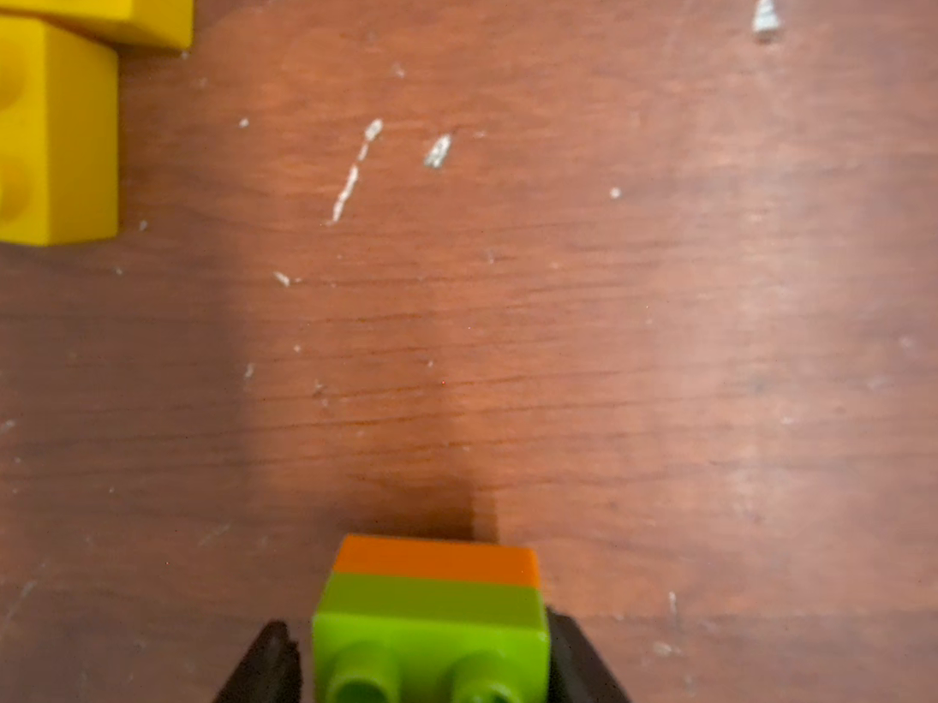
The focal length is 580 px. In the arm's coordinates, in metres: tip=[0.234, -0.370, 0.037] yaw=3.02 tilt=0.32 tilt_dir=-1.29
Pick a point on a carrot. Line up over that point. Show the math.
Carrot: at (429, 657)
Going straight down, the gripper lands at: (422, 637)
Error right in the picture ≈ 0.002 m
Error up in the picture ≈ 0.008 m (measured in the arm's xy plane; from this camera angle, the point appears below the landing spot)
Picture right, in the arm's axes = (cos(yaw), sin(yaw)) = (cos(3.02), sin(3.02)) = (-0.993, 0.121)
Picture up, in the arm's axes = (-sin(yaw), cos(yaw)) = (-0.121, -0.993)
Move = error right × picture right + error up × picture up = 0.002 × (-0.993, 0.121) + 0.008 × (-0.121, -0.993) = (-0.003, -0.008) m
Goal = tip + move = (0.234, -0.370) + (-0.003, -0.008) = (0.231, -0.378) m
Distance to move = √((-0.003)² + (-0.008)²) = 0.009 m
Lined up before moving (within 0.02 m)? 0.009 < 0.02, so yes
